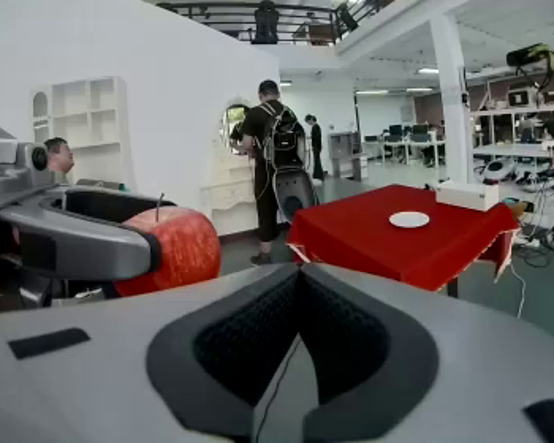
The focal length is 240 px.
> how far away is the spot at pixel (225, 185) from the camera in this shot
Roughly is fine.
~7 feet
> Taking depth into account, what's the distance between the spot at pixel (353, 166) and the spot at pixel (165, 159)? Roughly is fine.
~15 feet
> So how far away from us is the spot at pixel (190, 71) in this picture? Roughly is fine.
~7 feet
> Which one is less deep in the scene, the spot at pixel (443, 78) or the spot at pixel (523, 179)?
the spot at pixel (523, 179)
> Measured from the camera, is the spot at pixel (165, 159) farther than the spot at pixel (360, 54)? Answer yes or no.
no
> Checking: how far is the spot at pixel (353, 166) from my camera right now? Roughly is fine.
~19 feet
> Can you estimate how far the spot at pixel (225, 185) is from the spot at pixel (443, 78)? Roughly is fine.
~9 feet
